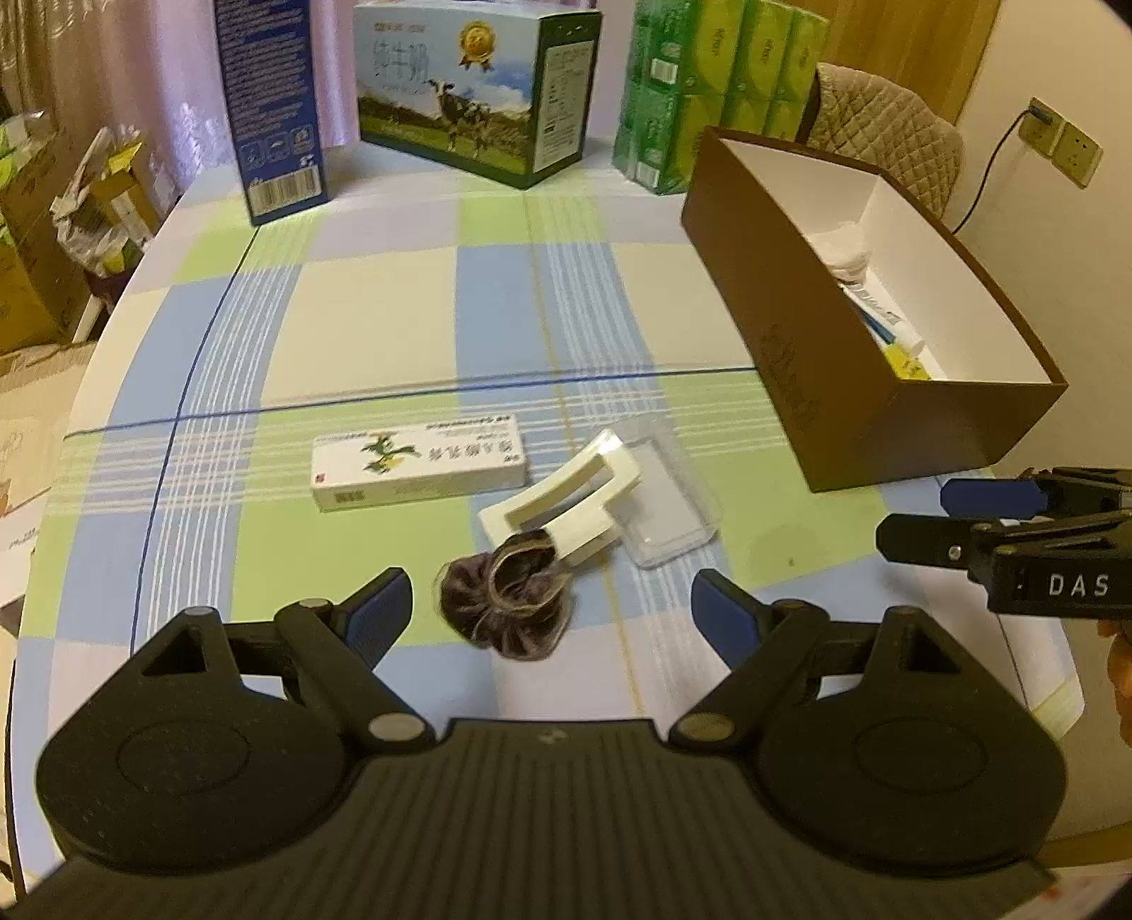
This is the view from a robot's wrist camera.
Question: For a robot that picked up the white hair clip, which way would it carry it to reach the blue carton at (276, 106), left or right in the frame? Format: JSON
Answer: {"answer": "left"}

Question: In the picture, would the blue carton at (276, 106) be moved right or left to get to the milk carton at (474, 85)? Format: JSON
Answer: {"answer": "right"}

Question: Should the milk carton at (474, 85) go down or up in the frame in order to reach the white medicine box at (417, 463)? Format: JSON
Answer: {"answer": "down"}

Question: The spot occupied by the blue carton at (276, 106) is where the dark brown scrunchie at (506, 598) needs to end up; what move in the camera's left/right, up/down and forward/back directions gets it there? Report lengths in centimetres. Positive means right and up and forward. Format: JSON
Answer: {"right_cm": -24, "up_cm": 39, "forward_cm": 14}

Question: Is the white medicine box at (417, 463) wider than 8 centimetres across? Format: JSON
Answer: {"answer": false}

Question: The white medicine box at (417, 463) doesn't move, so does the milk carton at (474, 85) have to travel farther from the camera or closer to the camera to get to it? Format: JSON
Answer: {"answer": "closer"}

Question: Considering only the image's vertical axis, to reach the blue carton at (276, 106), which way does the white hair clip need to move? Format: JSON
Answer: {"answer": "up"}

